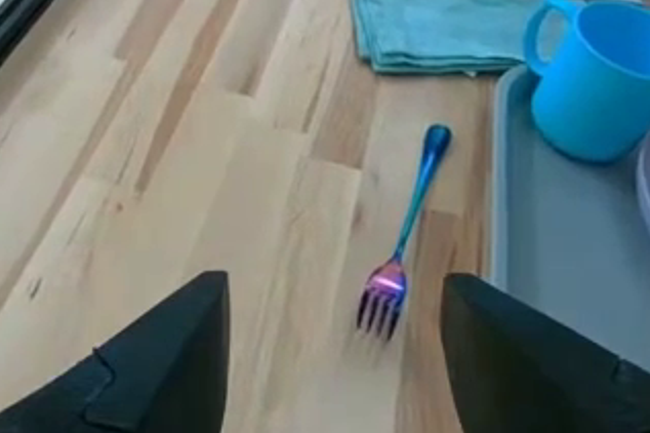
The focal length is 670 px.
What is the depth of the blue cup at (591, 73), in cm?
46.7
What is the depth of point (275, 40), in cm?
55.2
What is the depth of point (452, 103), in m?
0.53
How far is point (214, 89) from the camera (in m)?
0.50
